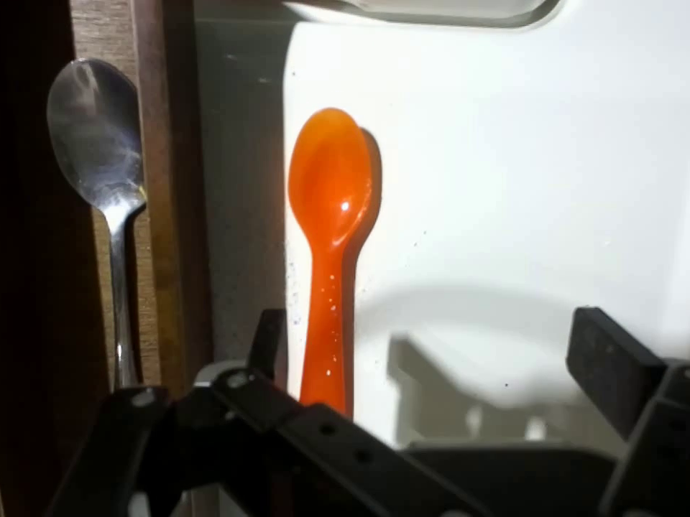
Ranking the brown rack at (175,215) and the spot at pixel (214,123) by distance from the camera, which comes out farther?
the spot at pixel (214,123)
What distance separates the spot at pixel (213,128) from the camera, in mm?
213 mm
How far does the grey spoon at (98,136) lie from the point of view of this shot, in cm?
19.4 cm
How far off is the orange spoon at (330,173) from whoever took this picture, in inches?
8.4 in
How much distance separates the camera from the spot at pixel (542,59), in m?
0.215 m
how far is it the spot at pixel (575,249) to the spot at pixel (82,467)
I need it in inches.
8.3 in
